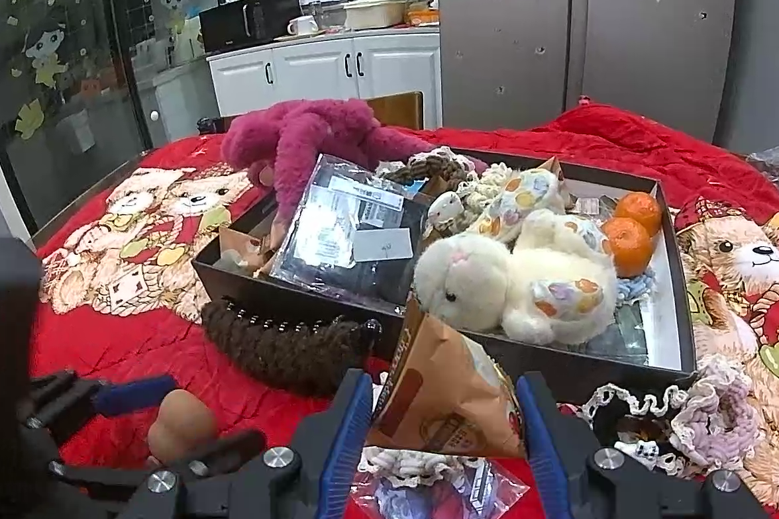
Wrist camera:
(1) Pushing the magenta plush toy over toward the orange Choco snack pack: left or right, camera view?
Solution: right
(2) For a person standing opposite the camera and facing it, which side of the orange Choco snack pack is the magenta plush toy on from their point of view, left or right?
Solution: right
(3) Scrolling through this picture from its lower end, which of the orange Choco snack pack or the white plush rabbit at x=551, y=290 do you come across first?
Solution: the orange Choco snack pack
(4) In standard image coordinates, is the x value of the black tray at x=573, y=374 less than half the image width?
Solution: no
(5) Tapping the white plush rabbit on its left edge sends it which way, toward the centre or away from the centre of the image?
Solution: away from the centre
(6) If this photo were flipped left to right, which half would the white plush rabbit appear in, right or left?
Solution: left
